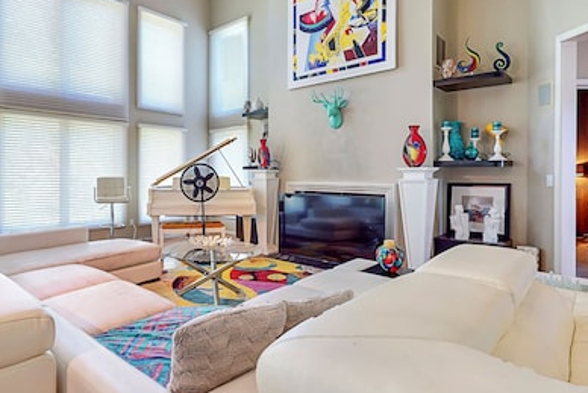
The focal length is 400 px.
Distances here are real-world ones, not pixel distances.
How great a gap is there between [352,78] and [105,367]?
4.17 metres

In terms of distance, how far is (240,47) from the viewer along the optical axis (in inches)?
249

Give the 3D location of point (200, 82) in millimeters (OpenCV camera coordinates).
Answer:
(-1653, -1982, 6641)

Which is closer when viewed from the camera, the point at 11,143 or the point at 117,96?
the point at 11,143

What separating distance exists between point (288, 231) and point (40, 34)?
13.3ft

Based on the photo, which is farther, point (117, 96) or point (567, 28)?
point (117, 96)

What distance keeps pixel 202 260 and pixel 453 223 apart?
8.90 feet

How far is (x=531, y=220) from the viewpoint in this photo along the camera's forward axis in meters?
4.29

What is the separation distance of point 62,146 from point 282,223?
10.1 ft

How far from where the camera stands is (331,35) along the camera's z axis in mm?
4733

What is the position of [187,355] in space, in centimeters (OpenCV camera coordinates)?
(-26, 38, 95)

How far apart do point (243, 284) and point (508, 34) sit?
3587 millimetres

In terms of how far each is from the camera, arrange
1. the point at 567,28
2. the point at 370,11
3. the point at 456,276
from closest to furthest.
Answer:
the point at 456,276 < the point at 567,28 < the point at 370,11

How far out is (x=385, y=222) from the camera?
14.4 ft

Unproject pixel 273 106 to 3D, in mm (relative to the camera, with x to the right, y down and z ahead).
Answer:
(-318, -1210, 5341)

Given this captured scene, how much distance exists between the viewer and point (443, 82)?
13.7 ft

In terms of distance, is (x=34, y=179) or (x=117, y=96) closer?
(x=34, y=179)

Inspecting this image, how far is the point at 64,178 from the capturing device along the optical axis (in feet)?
15.8

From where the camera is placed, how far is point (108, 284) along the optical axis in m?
2.25

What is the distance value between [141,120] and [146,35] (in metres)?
1.33

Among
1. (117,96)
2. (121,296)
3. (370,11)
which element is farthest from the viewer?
(117,96)

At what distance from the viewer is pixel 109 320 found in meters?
1.79

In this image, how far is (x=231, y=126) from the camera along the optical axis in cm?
646
